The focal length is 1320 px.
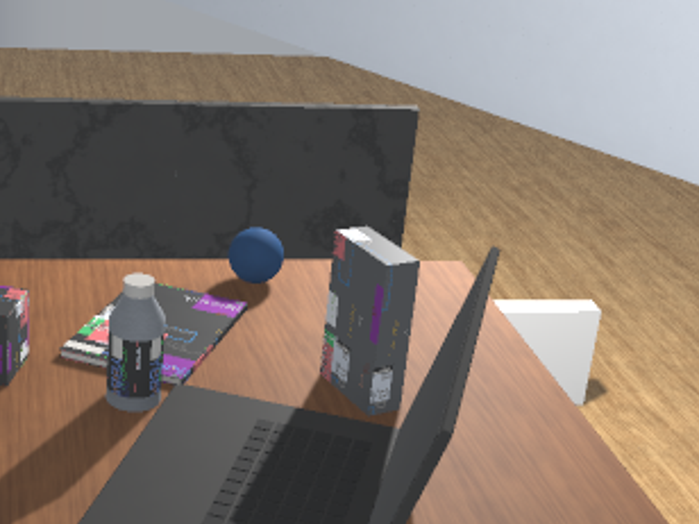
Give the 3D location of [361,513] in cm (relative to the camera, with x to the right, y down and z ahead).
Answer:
(0.9, 21.6, 113.9)

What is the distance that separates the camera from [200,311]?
1472mm

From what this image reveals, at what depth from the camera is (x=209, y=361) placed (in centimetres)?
138.6

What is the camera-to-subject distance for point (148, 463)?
1170 mm

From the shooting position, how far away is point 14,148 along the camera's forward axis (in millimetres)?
1794

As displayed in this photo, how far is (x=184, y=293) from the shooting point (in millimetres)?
1511

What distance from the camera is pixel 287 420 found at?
1268 millimetres

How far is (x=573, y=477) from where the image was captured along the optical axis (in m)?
1.26

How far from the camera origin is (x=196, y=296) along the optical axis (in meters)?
1.51

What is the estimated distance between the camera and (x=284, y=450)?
3.998 feet
